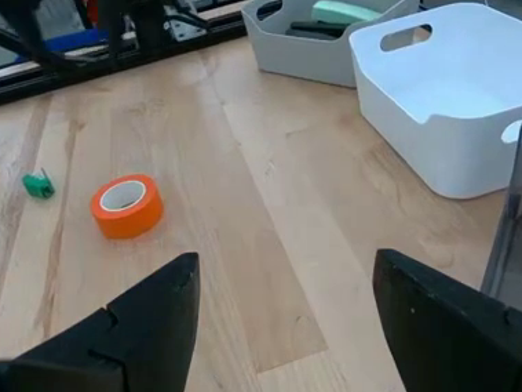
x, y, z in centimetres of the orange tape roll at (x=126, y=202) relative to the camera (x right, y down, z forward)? -10.6, 1.1, 40.8
